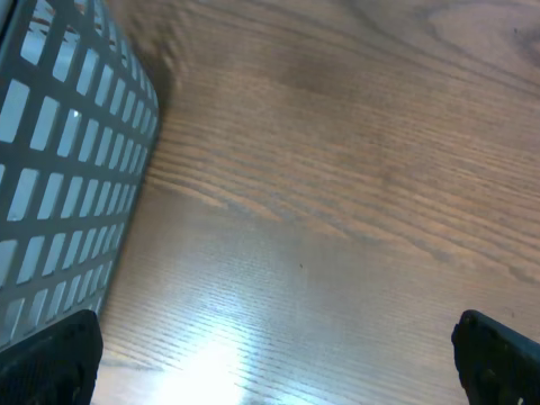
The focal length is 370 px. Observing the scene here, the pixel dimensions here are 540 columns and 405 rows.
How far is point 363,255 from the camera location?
384 mm

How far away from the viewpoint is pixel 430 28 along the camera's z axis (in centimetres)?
39.3

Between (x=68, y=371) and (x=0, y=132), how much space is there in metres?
0.12

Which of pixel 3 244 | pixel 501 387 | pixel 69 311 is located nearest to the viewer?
pixel 501 387

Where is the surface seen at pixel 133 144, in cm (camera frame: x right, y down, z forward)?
(-12.1, -5.1, 32.5)

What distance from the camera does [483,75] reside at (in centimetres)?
38.8

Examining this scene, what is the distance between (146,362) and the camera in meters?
0.39

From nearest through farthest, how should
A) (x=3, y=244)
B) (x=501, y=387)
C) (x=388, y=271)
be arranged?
(x=501, y=387) < (x=3, y=244) < (x=388, y=271)

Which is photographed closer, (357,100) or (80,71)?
(80,71)

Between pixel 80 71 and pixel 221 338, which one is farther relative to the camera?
pixel 221 338

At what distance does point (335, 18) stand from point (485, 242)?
289mm

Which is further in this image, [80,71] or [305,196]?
[305,196]

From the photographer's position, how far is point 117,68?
0.814 ft

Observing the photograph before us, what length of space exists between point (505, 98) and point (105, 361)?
1.685 ft

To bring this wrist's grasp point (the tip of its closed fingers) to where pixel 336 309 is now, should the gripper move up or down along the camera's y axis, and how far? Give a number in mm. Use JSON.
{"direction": "down", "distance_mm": 79}

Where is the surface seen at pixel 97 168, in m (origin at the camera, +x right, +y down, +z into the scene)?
(-0.123, -0.024, 0.261)

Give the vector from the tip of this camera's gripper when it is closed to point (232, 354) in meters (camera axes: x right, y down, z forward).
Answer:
(-0.040, 0.127, 0.290)

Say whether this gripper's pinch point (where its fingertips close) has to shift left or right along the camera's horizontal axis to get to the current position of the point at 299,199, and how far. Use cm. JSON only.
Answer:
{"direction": "right", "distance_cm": 3.2}

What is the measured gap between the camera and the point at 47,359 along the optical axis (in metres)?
0.08

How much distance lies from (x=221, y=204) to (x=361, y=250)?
15.7cm

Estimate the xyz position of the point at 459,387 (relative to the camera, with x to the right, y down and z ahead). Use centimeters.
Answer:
(19.8, 19.3, 37.5)

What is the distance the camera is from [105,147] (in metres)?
0.27

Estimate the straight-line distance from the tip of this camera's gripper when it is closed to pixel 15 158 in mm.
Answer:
149

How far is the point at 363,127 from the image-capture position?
39.0 cm

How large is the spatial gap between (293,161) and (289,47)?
125mm

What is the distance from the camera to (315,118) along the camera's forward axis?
392 millimetres

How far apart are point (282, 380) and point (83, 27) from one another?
1.168ft
